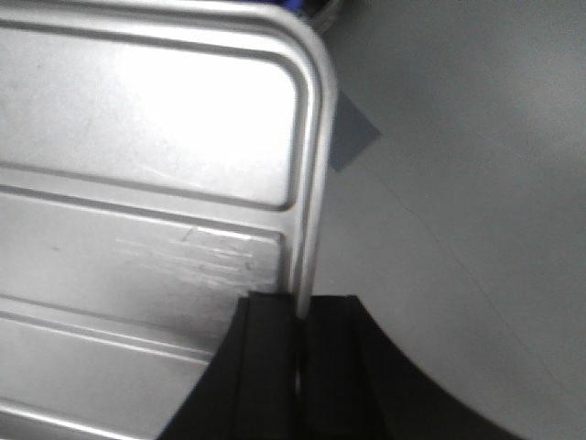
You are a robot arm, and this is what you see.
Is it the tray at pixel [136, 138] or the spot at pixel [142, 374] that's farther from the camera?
the spot at pixel [142, 374]
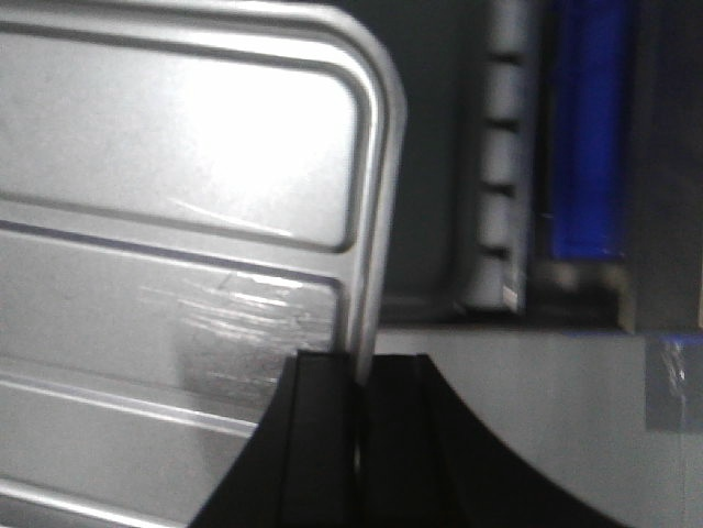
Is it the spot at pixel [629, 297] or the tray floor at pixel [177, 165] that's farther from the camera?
the spot at pixel [629, 297]
